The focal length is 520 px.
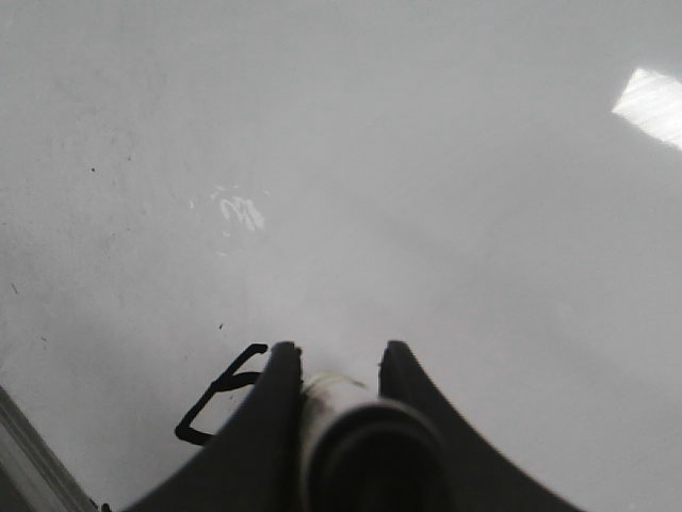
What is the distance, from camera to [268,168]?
0.193 meters

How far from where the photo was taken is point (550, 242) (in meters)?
0.160

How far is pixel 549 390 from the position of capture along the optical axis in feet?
0.511

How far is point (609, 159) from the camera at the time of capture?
0.157 metres

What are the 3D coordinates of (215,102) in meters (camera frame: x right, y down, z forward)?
(-0.050, -0.055, 0.202)

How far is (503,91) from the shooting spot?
0.551 ft

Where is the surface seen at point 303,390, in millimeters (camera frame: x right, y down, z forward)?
(-7, 26, 93)

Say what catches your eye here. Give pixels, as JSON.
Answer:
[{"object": "marker", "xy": [336, 389]}]

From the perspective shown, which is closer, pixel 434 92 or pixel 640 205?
pixel 640 205

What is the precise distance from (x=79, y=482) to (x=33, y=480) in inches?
0.70

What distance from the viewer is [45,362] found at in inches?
8.50

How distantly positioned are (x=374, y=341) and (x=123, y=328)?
0.343 feet

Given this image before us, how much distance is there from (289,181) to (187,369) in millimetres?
82

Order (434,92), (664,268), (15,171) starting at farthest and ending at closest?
(15,171) → (434,92) → (664,268)

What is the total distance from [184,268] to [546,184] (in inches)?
5.30

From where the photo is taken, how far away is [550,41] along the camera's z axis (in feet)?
0.543

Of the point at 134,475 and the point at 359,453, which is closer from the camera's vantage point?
the point at 359,453

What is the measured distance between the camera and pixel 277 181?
19.2 cm
